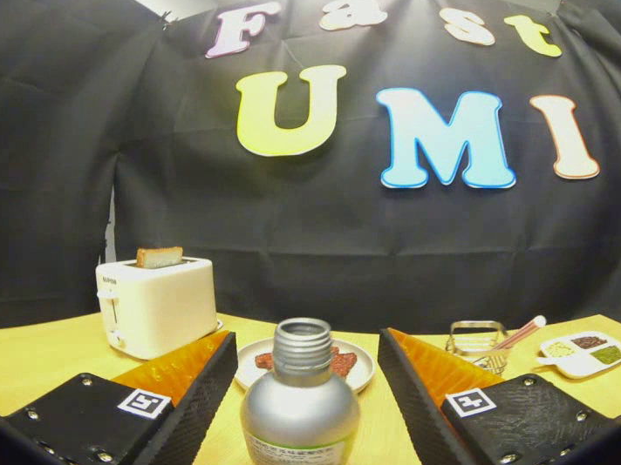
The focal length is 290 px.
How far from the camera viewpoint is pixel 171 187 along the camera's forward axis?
76.7 cm

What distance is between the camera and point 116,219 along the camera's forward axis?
2.723 ft

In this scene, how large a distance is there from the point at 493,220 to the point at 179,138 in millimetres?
897

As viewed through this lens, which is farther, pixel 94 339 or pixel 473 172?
pixel 473 172

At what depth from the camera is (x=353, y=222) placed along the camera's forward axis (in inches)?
24.97

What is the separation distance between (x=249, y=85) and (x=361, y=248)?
606 mm

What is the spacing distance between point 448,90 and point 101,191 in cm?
113.8

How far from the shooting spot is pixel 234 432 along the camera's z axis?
8.01 inches

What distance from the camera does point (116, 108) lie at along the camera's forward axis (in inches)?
31.62

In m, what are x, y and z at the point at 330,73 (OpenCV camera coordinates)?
(0.055, -0.487, 0.653)

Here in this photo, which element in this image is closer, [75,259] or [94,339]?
[94,339]

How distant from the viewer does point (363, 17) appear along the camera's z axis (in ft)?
2.113

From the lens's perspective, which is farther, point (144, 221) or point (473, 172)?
point (144, 221)

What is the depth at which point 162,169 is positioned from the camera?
2.558 ft

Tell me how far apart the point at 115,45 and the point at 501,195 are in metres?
1.546

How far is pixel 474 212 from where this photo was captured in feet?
1.860

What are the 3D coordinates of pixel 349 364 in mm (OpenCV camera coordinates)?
(48, 189, 320)

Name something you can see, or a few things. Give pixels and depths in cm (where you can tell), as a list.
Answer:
- white toaster (157, 306): 35.2 cm
- yellow table (23, 359)
- divided white dish (583, 353)
- plate (358, 374): 30.4 cm
- silver metal bottle (300, 412)
- small metal rack (474, 336): 47.3 cm
